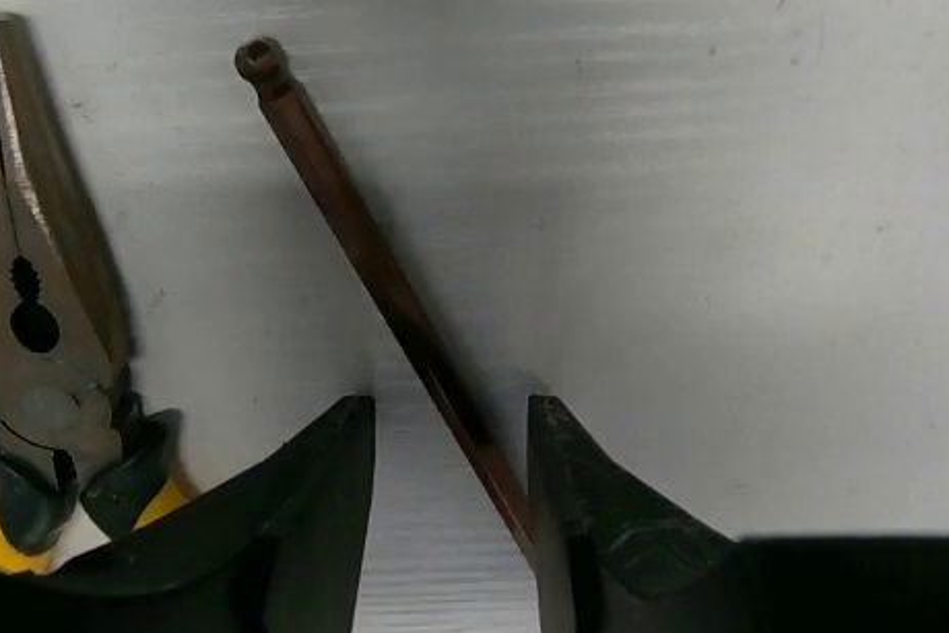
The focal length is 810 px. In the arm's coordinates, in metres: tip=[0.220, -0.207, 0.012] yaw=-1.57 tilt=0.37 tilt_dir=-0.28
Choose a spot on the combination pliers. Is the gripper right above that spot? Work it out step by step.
Combination pliers: at (29, 293)
Where the gripper would land: (448, 412)
Error right in the picture: about -0.064 m
Error up in the picture: about 0.032 m
Picture right, in the arm's axes = (cos(yaw), sin(yaw)) = (cos(-1.57), sin(-1.57)) = (0.001, -1.000)
Picture up, in the arm's axes = (-sin(yaw), cos(yaw)) = (1.000, 0.001)
Move = error right * picture right + error up * picture up = -0.064 * (0.001, -1.000) + 0.032 * (1.000, 0.001) = (0.032, 0.064) m
Goal = tip + move = (0.220, -0.207) + (0.032, 0.064) = (0.252, -0.143) m
Length of the move = sqrt(0.032^2 + 0.064^2) = 0.072 m
Lined up (within 0.02 m)? 0.072 >= 0.02, so no
